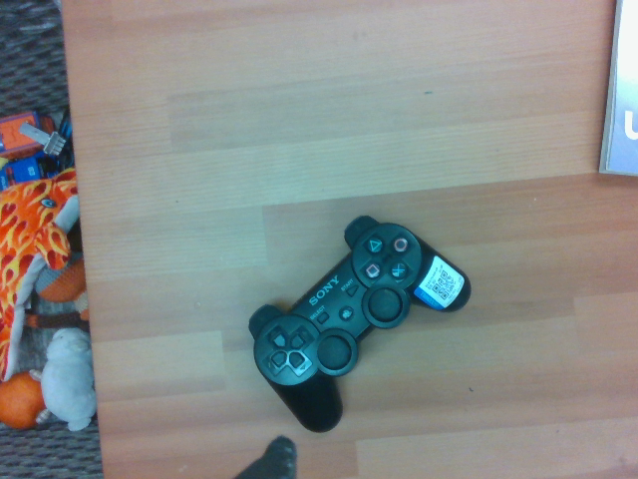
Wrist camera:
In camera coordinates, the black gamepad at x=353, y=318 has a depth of 15.4 inches.
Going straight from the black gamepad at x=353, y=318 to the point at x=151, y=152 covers 7.4 inches.
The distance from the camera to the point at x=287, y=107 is 17.1 inches.
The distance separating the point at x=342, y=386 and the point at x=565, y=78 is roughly 10.6 inches.
